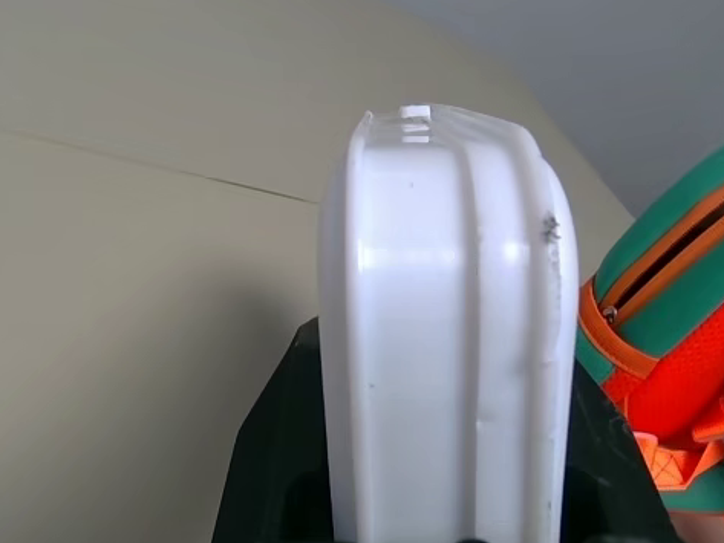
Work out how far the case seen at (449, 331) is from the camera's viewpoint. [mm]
Around 68 millimetres

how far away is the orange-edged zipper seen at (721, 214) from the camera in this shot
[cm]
Around 30.7 centimetres

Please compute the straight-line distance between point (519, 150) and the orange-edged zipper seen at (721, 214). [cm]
Around 28.3 centimetres

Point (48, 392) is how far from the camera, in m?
Around 0.251 metres

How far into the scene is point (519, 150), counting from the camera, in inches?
Around 3.0 inches

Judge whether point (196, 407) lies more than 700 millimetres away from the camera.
No

